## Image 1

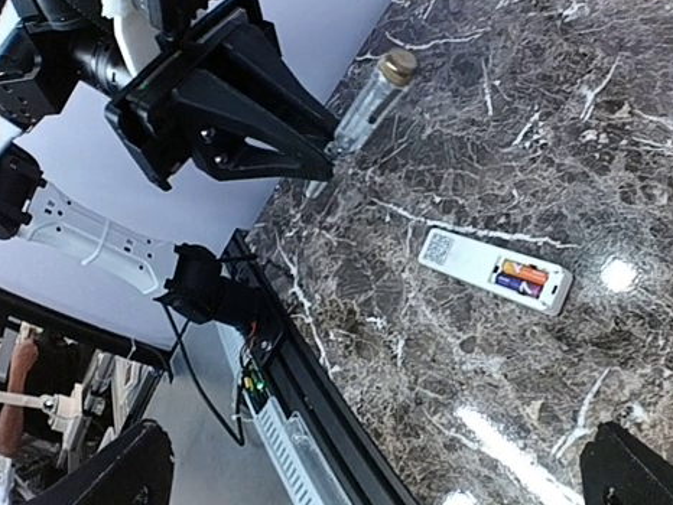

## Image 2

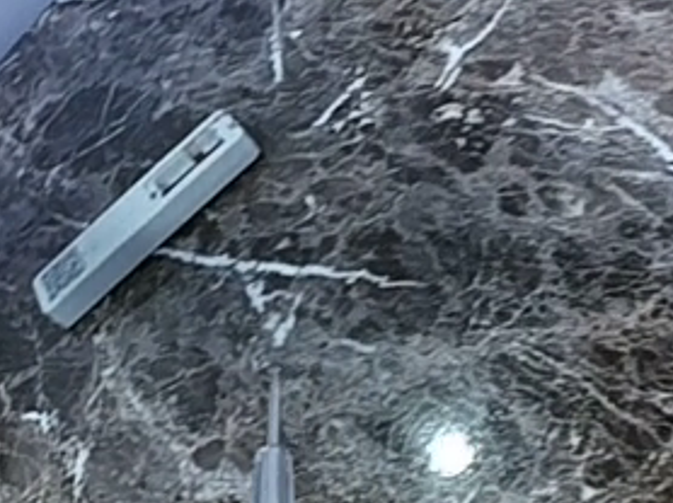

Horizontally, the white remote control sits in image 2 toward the left.
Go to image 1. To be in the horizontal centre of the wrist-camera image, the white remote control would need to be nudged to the left.
